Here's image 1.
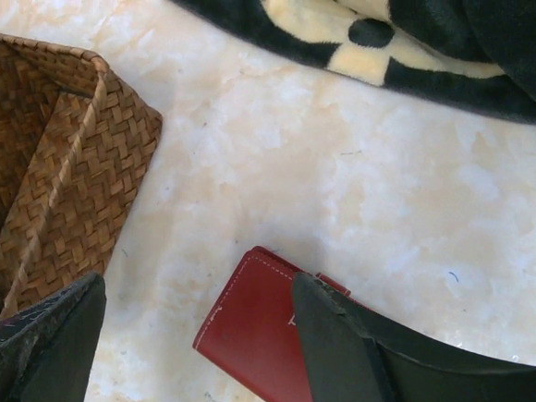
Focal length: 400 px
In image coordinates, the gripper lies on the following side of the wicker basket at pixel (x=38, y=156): right.
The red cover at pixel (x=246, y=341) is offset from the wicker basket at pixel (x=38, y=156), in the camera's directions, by 16.5 centimetres to the right, 12.5 centimetres down and 10.0 centimetres back.
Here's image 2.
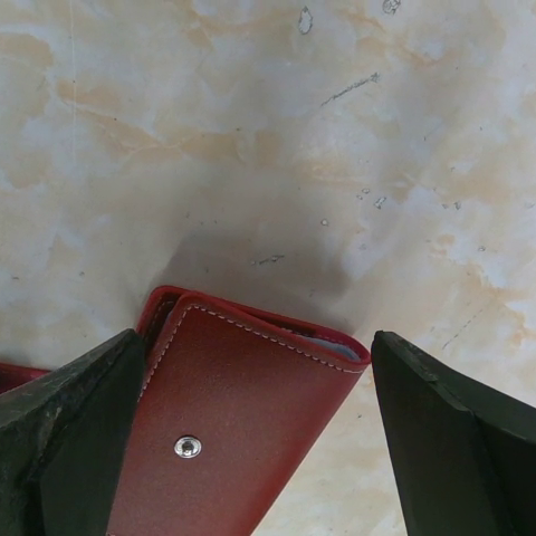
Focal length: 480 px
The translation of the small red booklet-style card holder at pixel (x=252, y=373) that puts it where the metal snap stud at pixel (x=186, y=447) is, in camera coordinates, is 2.2 centimetres to the left, 2.6 centimetres down and 0.9 centimetres forward.
